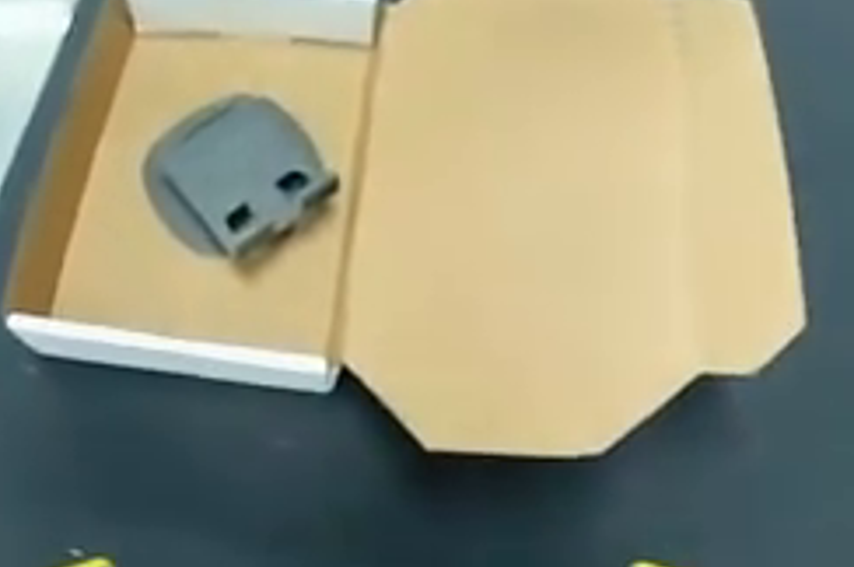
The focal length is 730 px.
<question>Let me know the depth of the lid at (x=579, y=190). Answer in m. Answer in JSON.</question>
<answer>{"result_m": 0.291}</answer>
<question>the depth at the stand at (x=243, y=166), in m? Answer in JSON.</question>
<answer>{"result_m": 0.342}</answer>
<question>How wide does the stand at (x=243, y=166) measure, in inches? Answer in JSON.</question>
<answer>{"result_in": 3.2}</answer>
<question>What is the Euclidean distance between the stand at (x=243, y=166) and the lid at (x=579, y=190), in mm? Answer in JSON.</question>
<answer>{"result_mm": 155}</answer>
